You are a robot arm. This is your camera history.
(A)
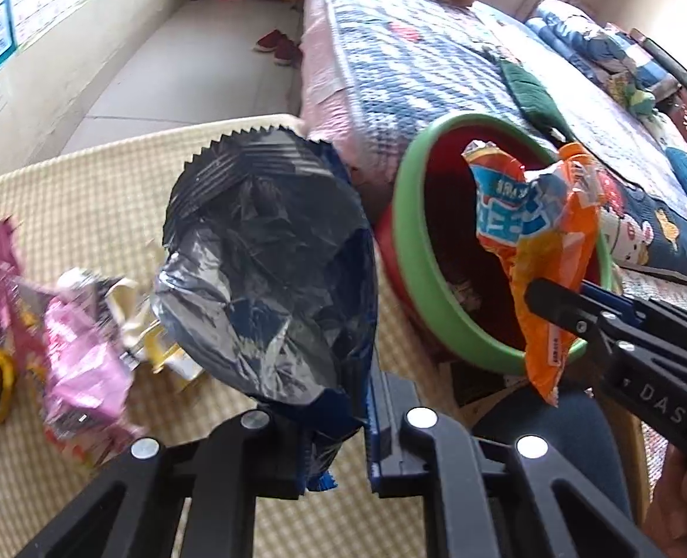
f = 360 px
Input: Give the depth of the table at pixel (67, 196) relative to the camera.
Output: about 27.9 centimetres
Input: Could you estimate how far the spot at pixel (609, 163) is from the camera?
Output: about 68.4 centimetres
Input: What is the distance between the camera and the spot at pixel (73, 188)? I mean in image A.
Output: about 28.6 centimetres
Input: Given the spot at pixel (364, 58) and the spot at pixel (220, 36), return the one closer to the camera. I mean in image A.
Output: the spot at pixel (364, 58)
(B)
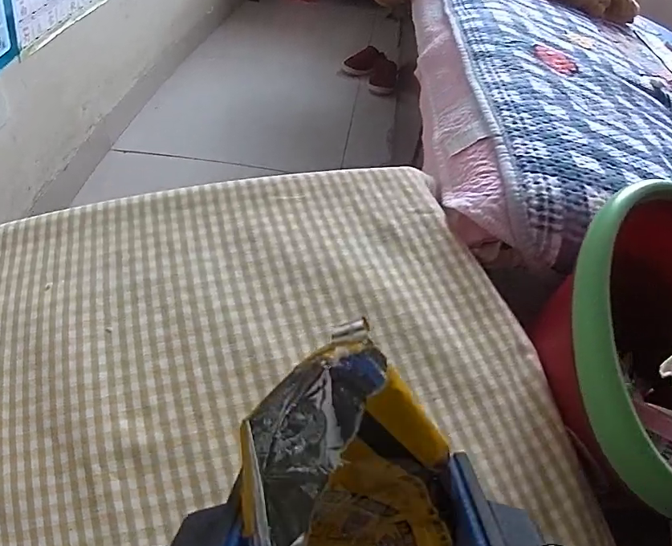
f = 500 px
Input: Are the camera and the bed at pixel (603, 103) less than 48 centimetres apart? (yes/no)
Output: no
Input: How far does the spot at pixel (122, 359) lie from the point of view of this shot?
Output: about 29.7 centimetres
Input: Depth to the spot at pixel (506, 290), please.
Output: about 42.3 centimetres
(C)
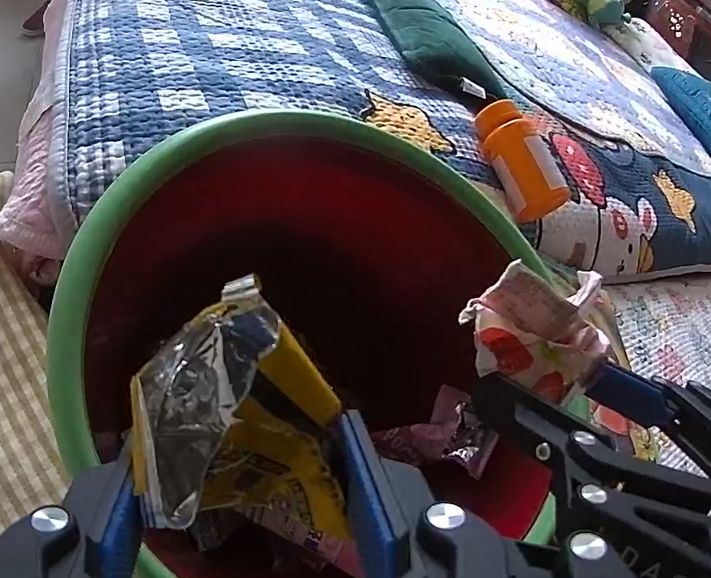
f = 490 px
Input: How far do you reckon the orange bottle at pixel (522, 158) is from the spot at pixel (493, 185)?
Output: about 4.1 centimetres
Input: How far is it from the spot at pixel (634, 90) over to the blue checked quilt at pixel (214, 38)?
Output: about 121.2 centimetres
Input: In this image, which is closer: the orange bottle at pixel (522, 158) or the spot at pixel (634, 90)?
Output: the orange bottle at pixel (522, 158)
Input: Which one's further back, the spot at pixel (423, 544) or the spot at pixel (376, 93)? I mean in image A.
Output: the spot at pixel (376, 93)
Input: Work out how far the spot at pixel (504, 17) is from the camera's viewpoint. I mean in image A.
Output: about 140.9 centimetres
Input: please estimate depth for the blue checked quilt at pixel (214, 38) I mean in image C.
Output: about 40.4 centimetres
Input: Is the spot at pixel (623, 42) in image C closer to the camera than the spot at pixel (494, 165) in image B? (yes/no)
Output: no
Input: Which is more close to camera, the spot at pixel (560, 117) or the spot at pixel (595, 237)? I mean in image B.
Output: the spot at pixel (595, 237)
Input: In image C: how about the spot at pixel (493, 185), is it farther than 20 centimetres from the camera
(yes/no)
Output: yes
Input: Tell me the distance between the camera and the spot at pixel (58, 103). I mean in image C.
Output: about 29.3 centimetres
